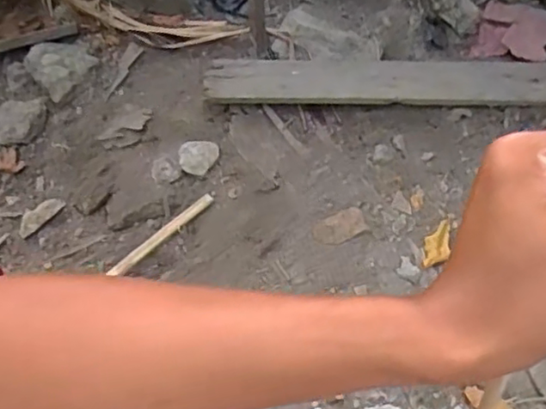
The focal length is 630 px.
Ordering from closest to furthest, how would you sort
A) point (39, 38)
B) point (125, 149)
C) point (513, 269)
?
point (513, 269) → point (125, 149) → point (39, 38)

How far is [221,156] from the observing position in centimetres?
102.9

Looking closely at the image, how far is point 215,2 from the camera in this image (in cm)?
127.2

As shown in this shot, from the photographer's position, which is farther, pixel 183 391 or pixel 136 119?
pixel 136 119

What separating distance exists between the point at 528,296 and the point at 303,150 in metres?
0.817

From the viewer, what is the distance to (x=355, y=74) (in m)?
1.094

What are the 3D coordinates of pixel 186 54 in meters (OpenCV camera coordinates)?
(-0.162, -0.280, 1.178)

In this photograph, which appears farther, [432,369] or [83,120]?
[83,120]

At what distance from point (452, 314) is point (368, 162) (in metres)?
0.776

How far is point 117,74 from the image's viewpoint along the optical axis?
1161 millimetres

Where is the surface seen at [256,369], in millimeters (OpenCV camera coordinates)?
(-7, 68, 263)

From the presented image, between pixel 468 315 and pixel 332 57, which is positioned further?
pixel 332 57

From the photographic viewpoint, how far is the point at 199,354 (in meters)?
0.267

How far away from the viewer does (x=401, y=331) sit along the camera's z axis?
0.843ft

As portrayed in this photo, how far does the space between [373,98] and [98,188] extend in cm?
48.1

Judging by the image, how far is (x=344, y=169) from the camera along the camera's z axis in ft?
3.330

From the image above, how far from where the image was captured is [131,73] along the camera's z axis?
1161 mm

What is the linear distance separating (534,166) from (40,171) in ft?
3.108

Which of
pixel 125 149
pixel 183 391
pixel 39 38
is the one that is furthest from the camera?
pixel 39 38

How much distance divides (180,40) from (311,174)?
401 mm

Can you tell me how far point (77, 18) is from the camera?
1202 millimetres

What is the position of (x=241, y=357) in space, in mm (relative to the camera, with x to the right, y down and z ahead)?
(-13, 64, 263)

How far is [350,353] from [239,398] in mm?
54
